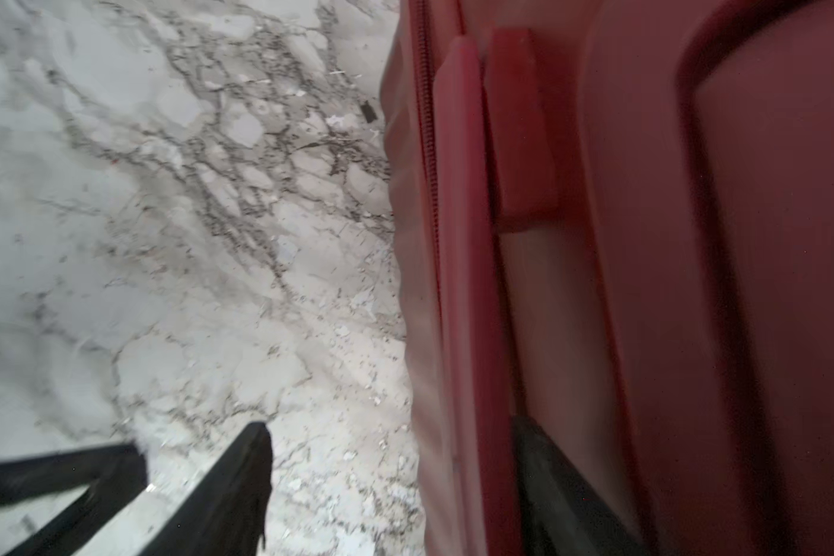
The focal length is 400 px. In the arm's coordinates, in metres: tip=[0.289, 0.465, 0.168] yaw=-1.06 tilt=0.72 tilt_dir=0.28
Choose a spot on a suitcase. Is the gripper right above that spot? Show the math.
Suitcase: pixel (662, 96)
Where the gripper would land: (327, 371)
Gap right in the picture ≈ 0.044 m
Gap up in the picture ≈ 0.066 m
Picture right, in the arm's axes = (cos(yaw), sin(yaw)) = (cos(-1.06), sin(-1.06)) = (0.489, -0.872)
Picture up, in the arm's axes = (-sin(yaw), cos(yaw)) = (0.872, 0.489)
Move = gap right * picture right + gap up * picture up = 0.044 * (0.489, -0.872) + 0.066 * (0.872, 0.489) = (0.079, -0.006) m
New position = tip + move = (0.289, 0.465) + (0.079, -0.006) = (0.368, 0.459) m
Length of the move = sqrt(0.079^2 + (-0.006)^2) = 0.079 m
Lined up (within 0.02 m)? 0.079 >= 0.02, so no
